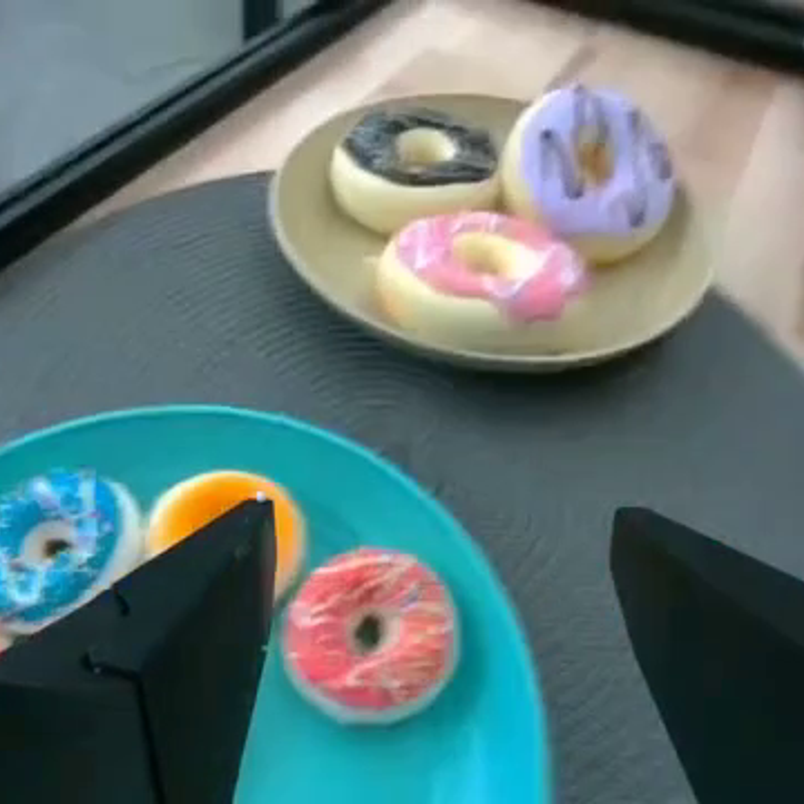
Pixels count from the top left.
Is the red donut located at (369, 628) too wide to fit between the fingers when they open to 2 cm?
A. No B. Yes
Answer: B
Where the red donut located at (369, 628) currently is, that's where the teal plate located at (458, 755) should go; what's the move in the camera's left/right, up/down and forward/back directions?
A. 2.4 cm to the right, 3.1 cm down, 0.8 cm forward B. 2.4 cm to the left, 3.1 cm down, 0.8 cm forward C. 2.4 cm to the right, 3.1 cm up, 0.8 cm forward D. 2.4 cm to the left, 3.1 cm up, 0.8 cm forward
Answer: D
